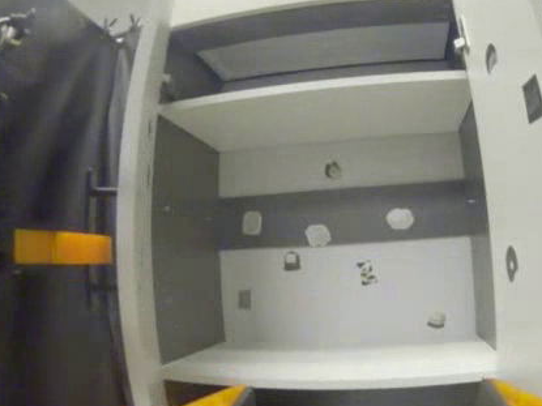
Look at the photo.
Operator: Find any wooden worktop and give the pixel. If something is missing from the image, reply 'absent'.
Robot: absent
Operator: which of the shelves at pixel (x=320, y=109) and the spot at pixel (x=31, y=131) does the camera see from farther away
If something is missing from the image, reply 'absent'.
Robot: the spot at pixel (x=31, y=131)
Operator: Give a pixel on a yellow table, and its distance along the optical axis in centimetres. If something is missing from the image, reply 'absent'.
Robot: absent
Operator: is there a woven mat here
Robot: nope
